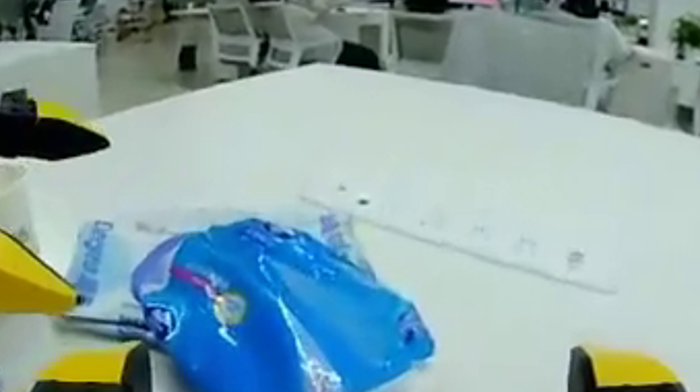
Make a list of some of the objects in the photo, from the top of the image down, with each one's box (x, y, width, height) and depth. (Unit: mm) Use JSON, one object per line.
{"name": "white office chair", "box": [209, 2, 51, 72], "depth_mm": 3466}
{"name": "white office chair", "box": [252, 2, 87, 68], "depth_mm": 3168}
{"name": "white office chair", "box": [442, 10, 157, 97], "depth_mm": 1338}
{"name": "white office chair", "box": [392, 12, 62, 66], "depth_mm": 2178}
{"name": "white office chair", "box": [607, 50, 68, 78], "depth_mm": 2380}
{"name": "white power strip", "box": [304, 184, 313, 109], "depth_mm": 363}

